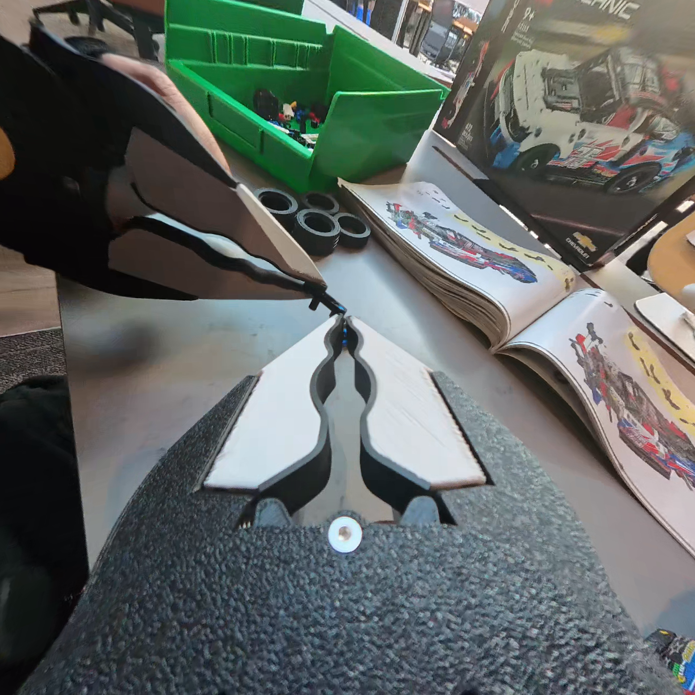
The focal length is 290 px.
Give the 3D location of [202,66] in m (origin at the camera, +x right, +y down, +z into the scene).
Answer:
(-0.164, -0.319, 0.331)

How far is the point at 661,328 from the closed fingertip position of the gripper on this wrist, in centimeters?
50.7

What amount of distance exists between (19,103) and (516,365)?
33.8 cm

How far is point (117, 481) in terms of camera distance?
0.450ft

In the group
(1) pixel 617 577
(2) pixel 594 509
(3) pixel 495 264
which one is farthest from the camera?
(3) pixel 495 264

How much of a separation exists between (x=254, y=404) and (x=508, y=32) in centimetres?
74.7

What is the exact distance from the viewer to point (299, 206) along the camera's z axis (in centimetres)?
30.4

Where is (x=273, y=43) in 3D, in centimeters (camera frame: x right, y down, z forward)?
(-9.5, -39.2, 37.6)

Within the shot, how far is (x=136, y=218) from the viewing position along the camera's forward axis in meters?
0.14

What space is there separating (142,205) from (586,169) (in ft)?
1.93

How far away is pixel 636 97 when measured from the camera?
0.38 meters

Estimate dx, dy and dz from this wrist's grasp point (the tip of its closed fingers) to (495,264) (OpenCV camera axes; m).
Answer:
(0.156, -0.073, 0.155)

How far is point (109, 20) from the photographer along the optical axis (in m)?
1.92

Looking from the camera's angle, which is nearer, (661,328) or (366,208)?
(366,208)

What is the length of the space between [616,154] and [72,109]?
0.60 meters

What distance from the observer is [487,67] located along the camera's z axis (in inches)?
20.91

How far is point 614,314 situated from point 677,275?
0.360ft

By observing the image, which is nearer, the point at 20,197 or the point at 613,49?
the point at 20,197

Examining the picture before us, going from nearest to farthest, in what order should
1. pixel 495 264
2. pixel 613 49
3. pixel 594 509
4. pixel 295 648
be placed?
pixel 295 648 → pixel 594 509 → pixel 495 264 → pixel 613 49

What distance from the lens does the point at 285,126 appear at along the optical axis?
1.342 ft

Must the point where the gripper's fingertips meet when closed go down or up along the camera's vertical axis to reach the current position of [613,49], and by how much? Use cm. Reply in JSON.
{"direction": "up", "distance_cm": 38.9}

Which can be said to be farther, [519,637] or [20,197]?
[20,197]

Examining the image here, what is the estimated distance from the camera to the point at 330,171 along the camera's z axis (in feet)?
1.05

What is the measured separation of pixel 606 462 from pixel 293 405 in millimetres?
283

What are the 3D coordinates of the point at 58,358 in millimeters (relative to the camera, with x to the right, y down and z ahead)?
(-798, 29, 805)

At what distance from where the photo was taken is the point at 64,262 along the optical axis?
13.4 cm

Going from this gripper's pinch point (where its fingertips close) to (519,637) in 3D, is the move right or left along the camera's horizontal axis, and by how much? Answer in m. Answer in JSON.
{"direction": "right", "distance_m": 0.024}
